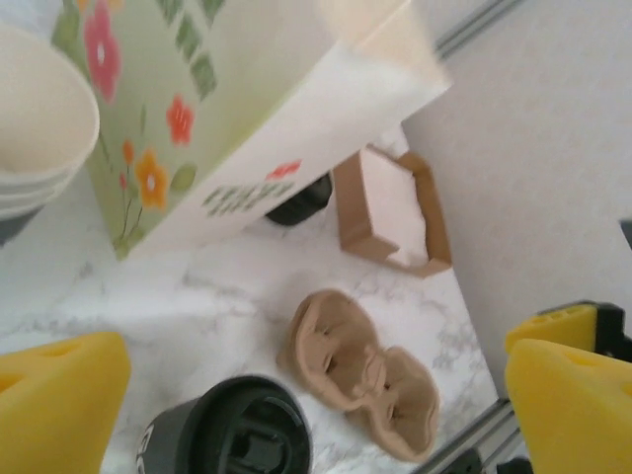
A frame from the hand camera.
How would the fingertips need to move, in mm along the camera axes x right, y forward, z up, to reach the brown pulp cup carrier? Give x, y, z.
(88, 350, -167)
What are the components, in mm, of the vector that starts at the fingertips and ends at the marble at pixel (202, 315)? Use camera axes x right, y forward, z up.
(-104, 262, -44)
